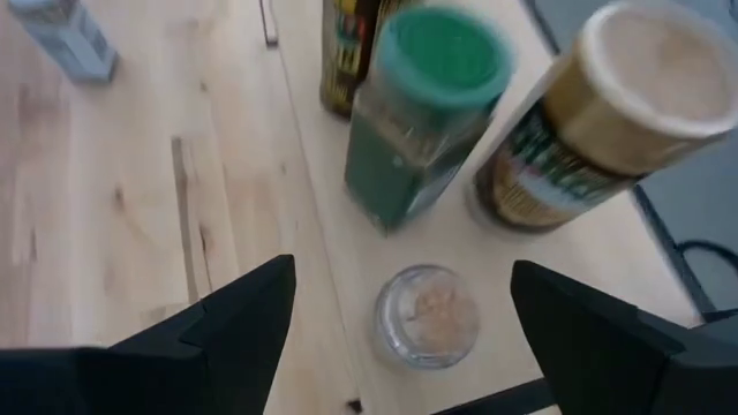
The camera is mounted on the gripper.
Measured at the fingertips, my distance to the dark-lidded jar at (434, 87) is six centimetres.
